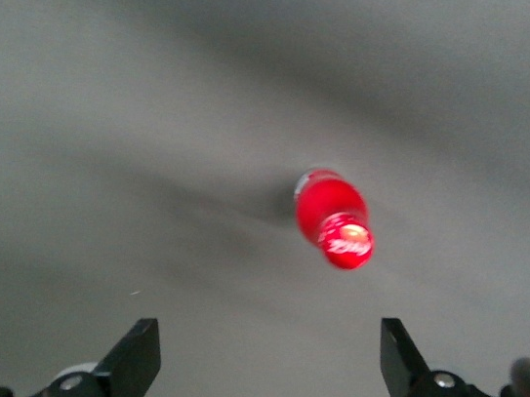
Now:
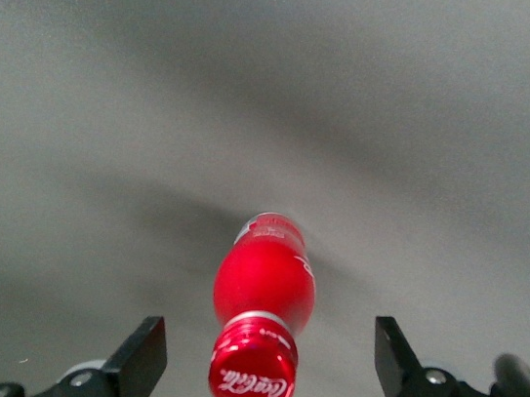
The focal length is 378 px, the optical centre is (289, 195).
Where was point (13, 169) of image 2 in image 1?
[117, 143]
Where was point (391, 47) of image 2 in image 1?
[410, 29]
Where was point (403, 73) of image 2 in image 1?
[420, 50]
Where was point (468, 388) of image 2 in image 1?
on the gripper
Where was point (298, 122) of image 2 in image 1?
[337, 94]
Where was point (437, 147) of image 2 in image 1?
[450, 109]
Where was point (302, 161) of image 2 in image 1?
[342, 125]
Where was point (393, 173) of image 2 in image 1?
[415, 131]
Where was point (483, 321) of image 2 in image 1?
[491, 247]
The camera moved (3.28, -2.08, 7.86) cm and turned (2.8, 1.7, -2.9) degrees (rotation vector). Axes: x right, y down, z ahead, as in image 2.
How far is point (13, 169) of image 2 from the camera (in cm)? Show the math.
In image 1: (117, 143)
Lens distortion: small
Without the rotation = (117, 143) rotated by (-2.8, -1.7, 2.9) degrees = (107, 152)
Parallax in x = 107 − 13 = 94 px
Pixels from centre = 107 − 289 = -182 px
Depth = (focal length × move right − pixels from centre × move ahead) / parallax = (378 × 3.28 − (-182) × 7.86) / 94 = (1239.84 − (-1430.52)) / 94 = 2670.36 / 94 = 28.4 cm
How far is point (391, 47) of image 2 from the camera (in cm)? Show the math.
In image 1: (410, 29)
Lens distortion: small
Without the rotation = (410, 29) rotated by (-2.8, -1.7, 2.9) degrees = (403, 58)
Parallax in x = 403 − 391 = 12 px
Pixels from centre = 403 − 289 = 114 px
Depth = (focal length × move right − pixels from centre × move ahead) / parallax = (378 × 3.28 − 114 × 7.86) / 12 = (1239.84 − 896.04) / 12 = 343.8 / 12 = 28.7 cm
